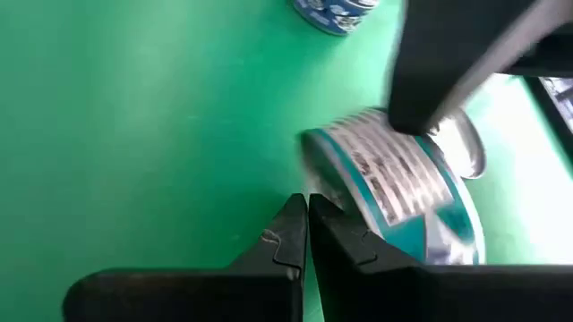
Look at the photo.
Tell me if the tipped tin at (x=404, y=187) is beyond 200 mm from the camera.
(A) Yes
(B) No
B
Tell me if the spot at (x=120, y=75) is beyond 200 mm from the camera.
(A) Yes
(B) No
B
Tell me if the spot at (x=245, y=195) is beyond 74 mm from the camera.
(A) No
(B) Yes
B
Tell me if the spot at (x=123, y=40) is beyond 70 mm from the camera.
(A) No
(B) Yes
B
